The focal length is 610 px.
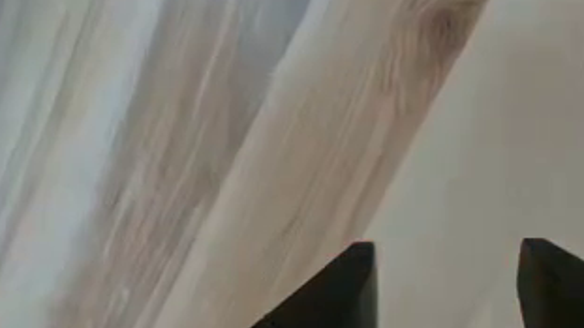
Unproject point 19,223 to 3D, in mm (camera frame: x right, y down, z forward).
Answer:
(-80, 18, 196)

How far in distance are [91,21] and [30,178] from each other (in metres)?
0.05

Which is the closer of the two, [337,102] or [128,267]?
[337,102]

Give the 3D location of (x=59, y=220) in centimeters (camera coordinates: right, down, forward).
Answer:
(-6.8, 1.7, 19.4)

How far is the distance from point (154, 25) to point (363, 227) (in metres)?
0.08

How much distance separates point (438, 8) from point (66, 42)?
10.4 cm

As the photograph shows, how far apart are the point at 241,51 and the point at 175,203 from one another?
0.05 metres

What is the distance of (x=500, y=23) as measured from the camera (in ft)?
0.53

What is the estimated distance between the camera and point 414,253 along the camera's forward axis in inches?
7.08

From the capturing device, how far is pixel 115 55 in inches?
7.11

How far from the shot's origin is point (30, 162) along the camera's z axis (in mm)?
191

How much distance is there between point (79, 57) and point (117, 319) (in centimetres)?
8.0

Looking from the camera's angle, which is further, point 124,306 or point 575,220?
point 124,306

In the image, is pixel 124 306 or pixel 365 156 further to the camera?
pixel 124 306

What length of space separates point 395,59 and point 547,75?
0.04 meters

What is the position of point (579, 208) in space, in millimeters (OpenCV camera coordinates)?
(85, 13, 169)

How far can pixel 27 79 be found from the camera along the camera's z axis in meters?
0.19

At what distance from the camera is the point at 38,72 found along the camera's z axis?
0.18 metres

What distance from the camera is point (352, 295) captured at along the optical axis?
8.0cm

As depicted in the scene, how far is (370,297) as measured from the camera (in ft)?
0.29

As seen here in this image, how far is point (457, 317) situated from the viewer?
18.2 cm
